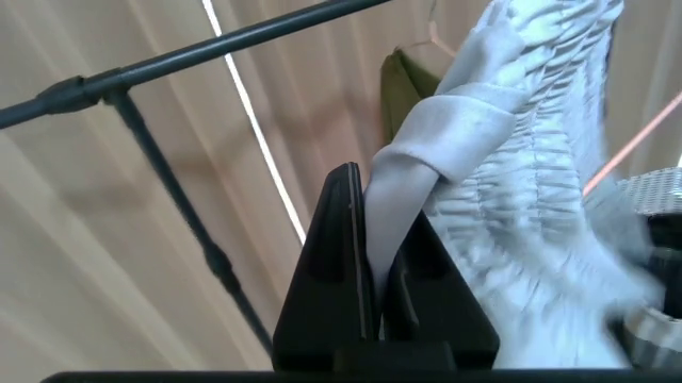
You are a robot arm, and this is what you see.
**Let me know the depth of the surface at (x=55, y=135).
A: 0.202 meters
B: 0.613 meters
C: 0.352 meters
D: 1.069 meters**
B: 0.613 meters

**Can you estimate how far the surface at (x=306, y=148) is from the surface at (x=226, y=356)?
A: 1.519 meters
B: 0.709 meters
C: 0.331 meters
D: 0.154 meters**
B: 0.709 meters

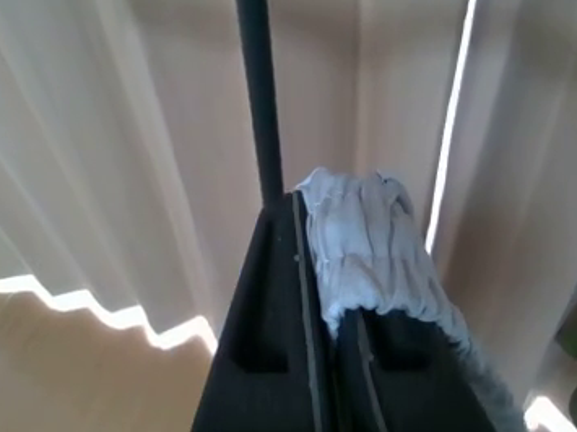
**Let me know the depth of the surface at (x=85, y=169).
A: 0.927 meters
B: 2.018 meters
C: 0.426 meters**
A: 0.927 meters

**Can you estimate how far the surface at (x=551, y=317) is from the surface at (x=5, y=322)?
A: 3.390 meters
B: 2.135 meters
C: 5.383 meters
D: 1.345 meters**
D: 1.345 meters

